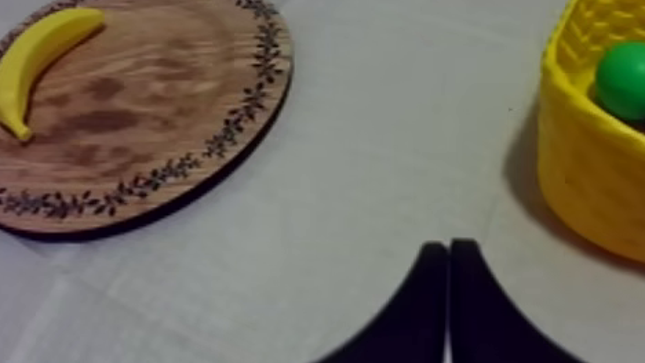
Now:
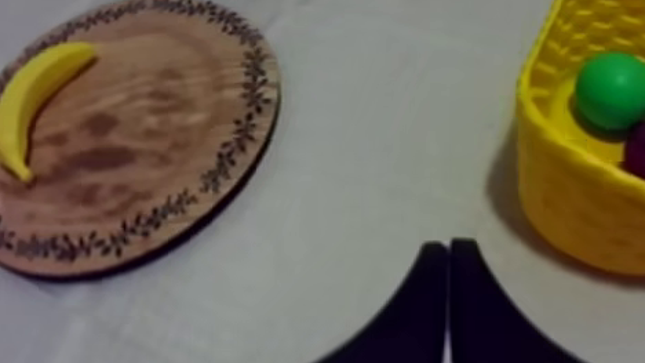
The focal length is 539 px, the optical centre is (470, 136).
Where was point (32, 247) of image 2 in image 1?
[22, 203]
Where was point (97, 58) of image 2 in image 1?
[105, 26]
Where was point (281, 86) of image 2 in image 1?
[294, 59]
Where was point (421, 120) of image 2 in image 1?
[436, 100]
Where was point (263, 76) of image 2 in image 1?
[276, 48]
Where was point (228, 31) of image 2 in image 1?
[242, 5]
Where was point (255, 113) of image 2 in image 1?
[266, 83]
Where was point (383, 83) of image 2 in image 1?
[399, 63]
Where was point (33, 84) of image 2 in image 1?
[39, 44]
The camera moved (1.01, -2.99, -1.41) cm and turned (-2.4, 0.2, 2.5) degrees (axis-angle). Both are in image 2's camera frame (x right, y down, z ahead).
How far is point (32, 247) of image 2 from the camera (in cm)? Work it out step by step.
Same point in image 1: (22, 203)
Lens distortion: too large to triangulate
Depth: about 26.8 cm
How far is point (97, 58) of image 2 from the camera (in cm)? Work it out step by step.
Same point in image 1: (105, 26)
Lens distortion: too large to triangulate
Depth: about 40.3 cm
